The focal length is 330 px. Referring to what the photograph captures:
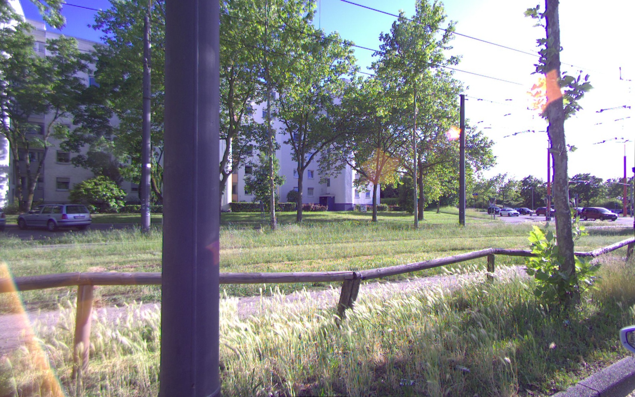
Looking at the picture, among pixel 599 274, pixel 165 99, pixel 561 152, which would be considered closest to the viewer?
pixel 165 99

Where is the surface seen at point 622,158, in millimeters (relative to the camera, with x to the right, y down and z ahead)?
(52587, -7040, 56658)

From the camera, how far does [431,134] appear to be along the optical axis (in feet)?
95.7

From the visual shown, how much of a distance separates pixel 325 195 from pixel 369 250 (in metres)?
42.9

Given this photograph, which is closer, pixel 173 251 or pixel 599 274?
pixel 599 274

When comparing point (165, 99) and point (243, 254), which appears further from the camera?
point (243, 254)

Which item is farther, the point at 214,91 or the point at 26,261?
the point at 26,261

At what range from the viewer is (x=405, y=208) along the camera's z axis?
49.5m

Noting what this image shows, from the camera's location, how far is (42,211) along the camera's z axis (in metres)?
17.6

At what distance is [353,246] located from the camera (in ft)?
32.5

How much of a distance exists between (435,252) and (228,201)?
35.3 m

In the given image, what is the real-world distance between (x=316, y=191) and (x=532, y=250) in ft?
163

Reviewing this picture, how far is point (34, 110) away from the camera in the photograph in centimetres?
2734

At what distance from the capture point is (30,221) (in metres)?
18.2

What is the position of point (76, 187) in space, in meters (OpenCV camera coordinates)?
(-23.90, -1.26, 31.94)

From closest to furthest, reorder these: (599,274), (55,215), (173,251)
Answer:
(599,274) < (173,251) < (55,215)

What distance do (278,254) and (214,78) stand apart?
6.90 m

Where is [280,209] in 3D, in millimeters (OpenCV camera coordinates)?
(-4703, 1039, 38577)

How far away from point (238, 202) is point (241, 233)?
98.1 ft

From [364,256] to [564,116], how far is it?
5.12 metres

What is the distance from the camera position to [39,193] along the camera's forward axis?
3373 centimetres

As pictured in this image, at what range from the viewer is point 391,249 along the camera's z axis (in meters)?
9.78

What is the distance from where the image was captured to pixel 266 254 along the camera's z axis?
832 centimetres
